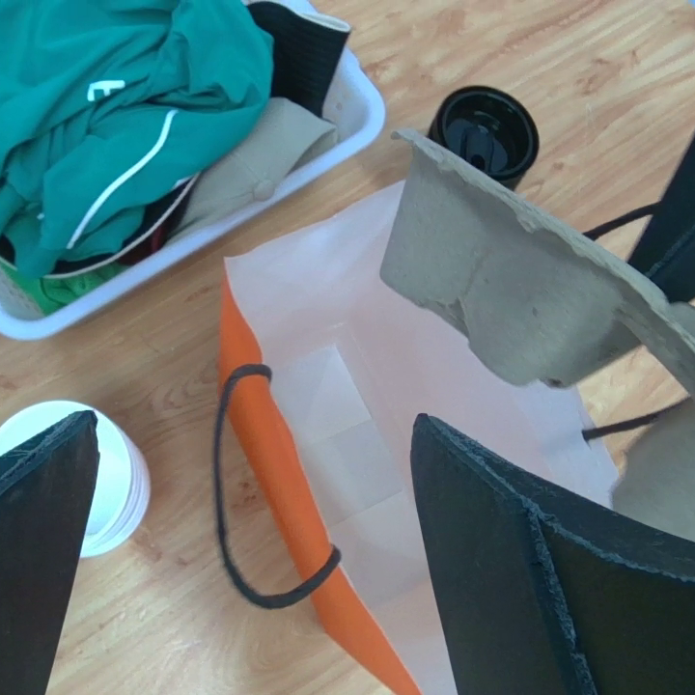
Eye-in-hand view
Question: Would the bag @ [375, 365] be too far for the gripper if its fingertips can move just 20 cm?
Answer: yes

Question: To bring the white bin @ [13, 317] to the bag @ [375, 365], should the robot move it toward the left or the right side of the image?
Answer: right

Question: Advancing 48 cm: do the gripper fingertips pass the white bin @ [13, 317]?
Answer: yes

